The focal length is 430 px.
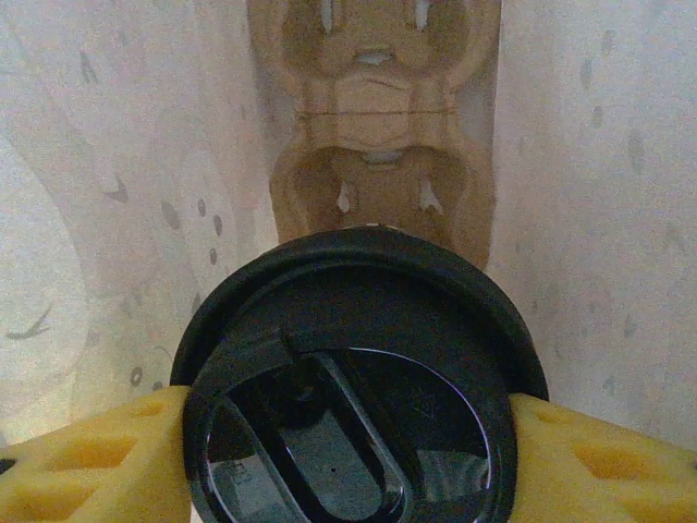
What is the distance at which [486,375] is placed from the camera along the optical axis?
7.7 cm

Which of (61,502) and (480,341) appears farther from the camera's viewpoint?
(480,341)

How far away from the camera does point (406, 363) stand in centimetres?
7.6

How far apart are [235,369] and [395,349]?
0.093 ft

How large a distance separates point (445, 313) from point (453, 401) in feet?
0.05

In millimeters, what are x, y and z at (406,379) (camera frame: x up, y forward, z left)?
(-21, 77, -11)

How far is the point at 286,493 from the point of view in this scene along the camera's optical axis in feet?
0.28

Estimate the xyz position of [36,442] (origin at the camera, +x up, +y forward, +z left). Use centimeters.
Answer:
(-2.9, 6.9, 5.0)

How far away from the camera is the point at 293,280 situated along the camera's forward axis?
0.09 m

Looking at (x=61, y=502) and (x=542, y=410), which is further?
(x=542, y=410)

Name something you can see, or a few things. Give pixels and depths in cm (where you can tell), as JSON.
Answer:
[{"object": "cardboard carrier", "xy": [376, 142]}, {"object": "coffee", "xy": [349, 392], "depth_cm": 7.7}]

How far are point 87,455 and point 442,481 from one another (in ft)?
0.21

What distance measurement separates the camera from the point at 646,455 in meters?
0.07

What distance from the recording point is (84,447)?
0.07 metres

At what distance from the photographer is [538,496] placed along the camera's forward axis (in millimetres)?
76

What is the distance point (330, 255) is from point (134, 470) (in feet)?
0.16

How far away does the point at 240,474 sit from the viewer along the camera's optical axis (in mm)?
83

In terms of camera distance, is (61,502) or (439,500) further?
(439,500)
